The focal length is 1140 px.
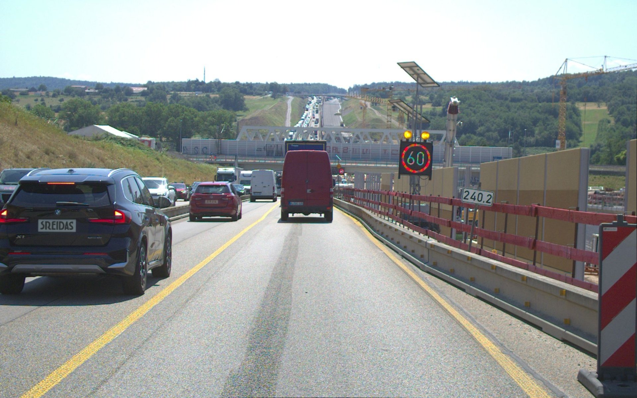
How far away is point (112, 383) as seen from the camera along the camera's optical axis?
8.51m

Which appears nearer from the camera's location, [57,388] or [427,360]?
[57,388]

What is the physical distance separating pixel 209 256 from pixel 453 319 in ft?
33.7

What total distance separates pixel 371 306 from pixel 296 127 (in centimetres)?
5678

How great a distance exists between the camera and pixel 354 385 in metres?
8.40

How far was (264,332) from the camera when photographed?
1130cm

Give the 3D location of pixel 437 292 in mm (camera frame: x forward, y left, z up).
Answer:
(15524, -1659, -1321)

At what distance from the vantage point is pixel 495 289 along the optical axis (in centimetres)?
1446

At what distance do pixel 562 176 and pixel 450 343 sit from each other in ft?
90.8

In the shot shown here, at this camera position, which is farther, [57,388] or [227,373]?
[227,373]

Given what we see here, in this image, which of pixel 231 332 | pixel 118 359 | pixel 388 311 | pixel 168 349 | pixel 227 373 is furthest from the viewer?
pixel 388 311

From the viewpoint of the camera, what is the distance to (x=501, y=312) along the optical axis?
13145 mm

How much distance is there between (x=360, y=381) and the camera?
862 cm

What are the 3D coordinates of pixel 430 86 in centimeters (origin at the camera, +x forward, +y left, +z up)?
(4785, -481, 455)

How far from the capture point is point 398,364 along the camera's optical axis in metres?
9.39

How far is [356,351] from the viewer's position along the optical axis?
1001 cm

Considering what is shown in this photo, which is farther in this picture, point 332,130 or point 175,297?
point 332,130

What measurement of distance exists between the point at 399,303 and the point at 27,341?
5261mm

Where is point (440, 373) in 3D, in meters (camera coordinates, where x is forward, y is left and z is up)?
(9.02, -0.98, -1.41)

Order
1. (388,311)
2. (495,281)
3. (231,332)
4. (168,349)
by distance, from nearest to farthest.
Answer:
(168,349), (231,332), (388,311), (495,281)

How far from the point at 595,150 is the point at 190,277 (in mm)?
19297

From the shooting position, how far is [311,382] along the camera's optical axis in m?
8.57

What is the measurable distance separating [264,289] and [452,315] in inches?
141
